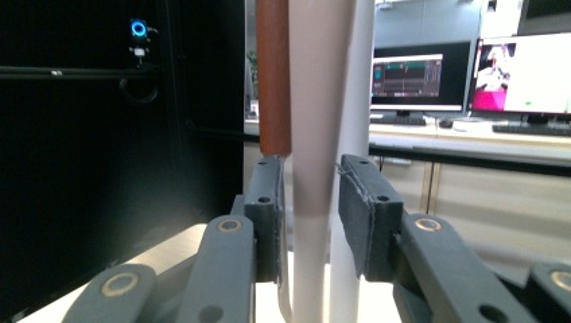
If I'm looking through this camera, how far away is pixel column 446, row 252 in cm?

around 6 centimeters

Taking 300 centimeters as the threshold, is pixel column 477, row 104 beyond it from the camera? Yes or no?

no

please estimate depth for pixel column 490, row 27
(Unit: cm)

around 341 centimeters

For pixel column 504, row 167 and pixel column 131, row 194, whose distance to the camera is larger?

pixel column 131, row 194

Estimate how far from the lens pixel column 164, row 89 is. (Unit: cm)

around 142 centimeters

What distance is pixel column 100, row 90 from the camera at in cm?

around 119 centimeters

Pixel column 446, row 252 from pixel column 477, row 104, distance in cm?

around 164 centimeters

